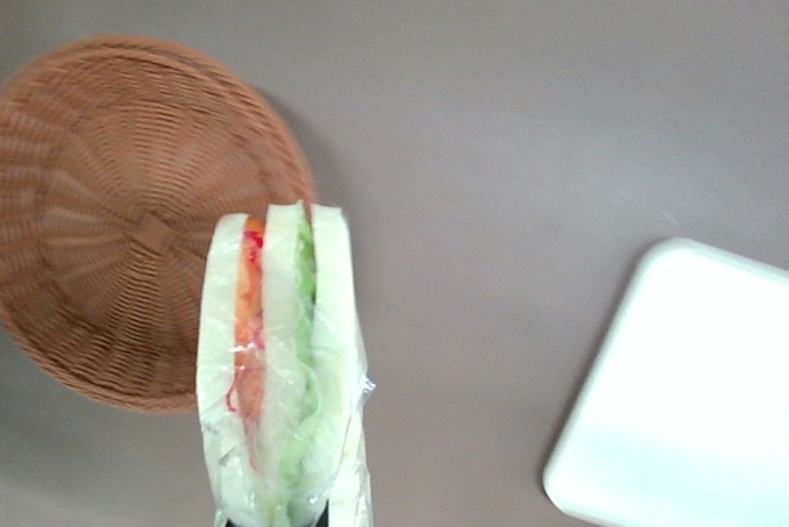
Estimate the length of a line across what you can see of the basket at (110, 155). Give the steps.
Real size ≈ 28.3 cm
Edge pixels: (31, 357), (205, 58)
Apparent size = √((205 - 31)² + (357 - 58)²) = 346 px
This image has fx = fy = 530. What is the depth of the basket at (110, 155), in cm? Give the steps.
Distance = focal length · real size / apparent size = 530 · 28.3 / 346 = 43.3 cm
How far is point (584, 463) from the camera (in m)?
0.49
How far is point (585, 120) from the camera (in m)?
0.42
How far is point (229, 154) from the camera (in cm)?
42.9
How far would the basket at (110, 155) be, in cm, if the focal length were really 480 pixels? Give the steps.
Distance = focal length · real size / apparent size = 480 · 28.3 / 346 = 39.3 cm
